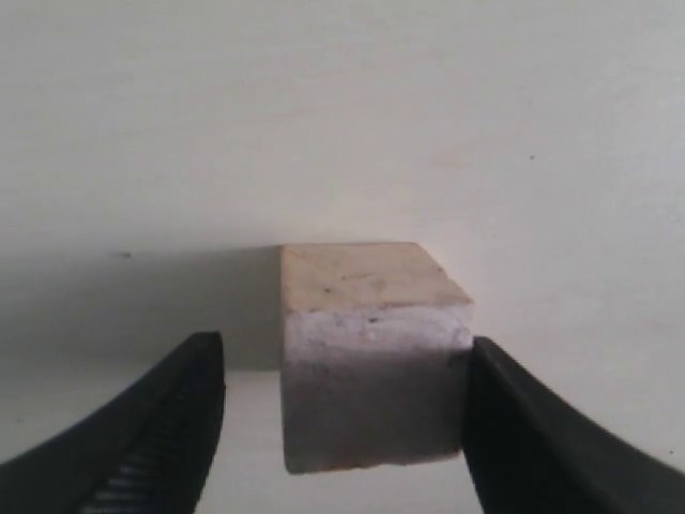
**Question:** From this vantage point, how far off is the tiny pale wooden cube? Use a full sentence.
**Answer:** The tiny pale wooden cube is at a depth of 4.2 inches.

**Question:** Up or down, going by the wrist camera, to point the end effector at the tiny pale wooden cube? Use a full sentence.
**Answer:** Pointing the TCP at the tiny pale wooden cube means moving it in the image up.

